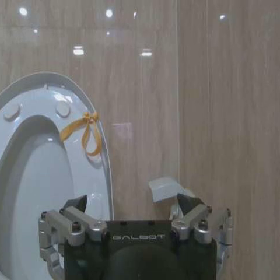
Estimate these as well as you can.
Straight-line distance, the spot at pixel 268,38 to the raised lid seen at 25,193: 60.3 centimeters.
The raised lid seen at 25,193 lies at roughly 47.8 centimeters from the camera.
The 3D distance between the spot at pixel 21,73 and the spot at pixel 136,30 comes to 48.8 centimeters.
